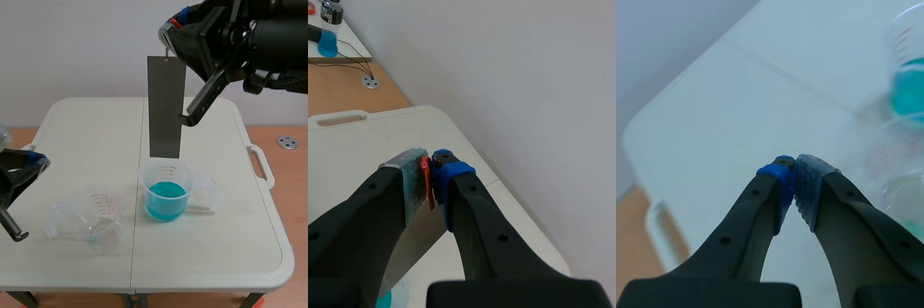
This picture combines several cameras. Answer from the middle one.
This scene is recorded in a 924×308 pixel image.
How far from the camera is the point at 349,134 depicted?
19.47 inches

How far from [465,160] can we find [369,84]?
1.817 ft

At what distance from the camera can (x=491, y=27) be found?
2.184 feet

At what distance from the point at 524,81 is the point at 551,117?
0.12 meters

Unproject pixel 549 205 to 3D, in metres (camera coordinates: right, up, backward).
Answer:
(0.242, -0.144, -0.708)

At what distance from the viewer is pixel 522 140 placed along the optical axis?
0.70 m

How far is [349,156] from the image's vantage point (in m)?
0.47

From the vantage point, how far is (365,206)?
7.7 cm

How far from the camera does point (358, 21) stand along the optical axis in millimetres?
1048

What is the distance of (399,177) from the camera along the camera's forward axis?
100mm

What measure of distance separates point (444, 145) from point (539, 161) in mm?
269

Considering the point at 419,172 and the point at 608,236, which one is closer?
the point at 419,172

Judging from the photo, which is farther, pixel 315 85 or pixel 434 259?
pixel 315 85

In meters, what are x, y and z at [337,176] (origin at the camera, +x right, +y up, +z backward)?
(-0.219, -0.040, -0.432)

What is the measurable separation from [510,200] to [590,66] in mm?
345

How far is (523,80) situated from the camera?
25.68 inches

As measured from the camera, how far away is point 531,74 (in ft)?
2.08

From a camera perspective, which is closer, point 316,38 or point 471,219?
point 471,219

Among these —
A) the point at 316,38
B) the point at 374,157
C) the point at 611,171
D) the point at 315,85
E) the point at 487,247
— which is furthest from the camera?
the point at 316,38

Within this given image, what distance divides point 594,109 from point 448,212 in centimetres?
56.3

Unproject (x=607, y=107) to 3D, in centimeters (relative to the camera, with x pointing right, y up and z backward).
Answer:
(31.5, 10.1, -54.8)

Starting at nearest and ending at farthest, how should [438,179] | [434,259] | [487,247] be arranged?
[487,247]
[438,179]
[434,259]

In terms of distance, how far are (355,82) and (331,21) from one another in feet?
0.67
